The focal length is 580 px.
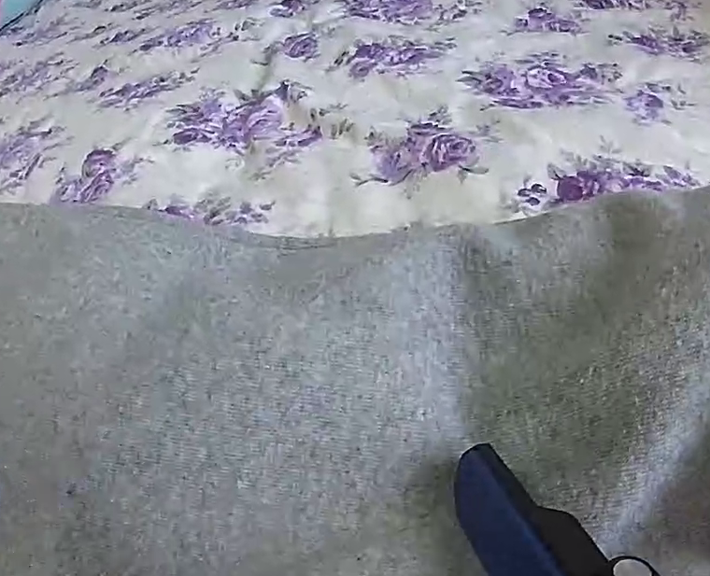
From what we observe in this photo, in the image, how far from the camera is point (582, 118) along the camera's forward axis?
22.0 cm

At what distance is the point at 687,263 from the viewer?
109mm

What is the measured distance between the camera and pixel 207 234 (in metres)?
0.165

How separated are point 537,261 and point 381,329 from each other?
40mm

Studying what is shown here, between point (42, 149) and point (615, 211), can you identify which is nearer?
point (615, 211)

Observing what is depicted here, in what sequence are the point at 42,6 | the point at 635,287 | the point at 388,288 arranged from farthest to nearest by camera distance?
1. the point at 42,6
2. the point at 388,288
3. the point at 635,287

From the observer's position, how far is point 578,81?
24.7 centimetres

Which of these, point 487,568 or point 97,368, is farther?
point 97,368

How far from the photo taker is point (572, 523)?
0.277ft

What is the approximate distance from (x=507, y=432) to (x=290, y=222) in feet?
0.392

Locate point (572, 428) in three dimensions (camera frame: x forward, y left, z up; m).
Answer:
(0.104, -0.043, -0.026)

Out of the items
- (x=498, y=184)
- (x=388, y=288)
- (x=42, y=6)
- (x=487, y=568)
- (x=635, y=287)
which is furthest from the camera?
(x=42, y=6)

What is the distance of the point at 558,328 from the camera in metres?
0.118

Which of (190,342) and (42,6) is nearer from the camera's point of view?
(190,342)

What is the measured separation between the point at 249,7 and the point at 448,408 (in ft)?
1.355

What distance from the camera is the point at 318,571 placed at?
0.304 ft

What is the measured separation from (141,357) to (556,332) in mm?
94

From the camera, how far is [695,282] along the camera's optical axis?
10.5 cm

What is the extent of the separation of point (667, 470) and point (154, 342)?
0.381 feet

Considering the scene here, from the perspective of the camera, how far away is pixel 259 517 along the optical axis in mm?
101

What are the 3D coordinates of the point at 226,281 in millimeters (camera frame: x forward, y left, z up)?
(146, 33, 2)

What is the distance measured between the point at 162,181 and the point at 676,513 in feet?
0.743

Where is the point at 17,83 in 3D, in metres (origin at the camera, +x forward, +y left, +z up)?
(0.416, 0.285, 0.183)
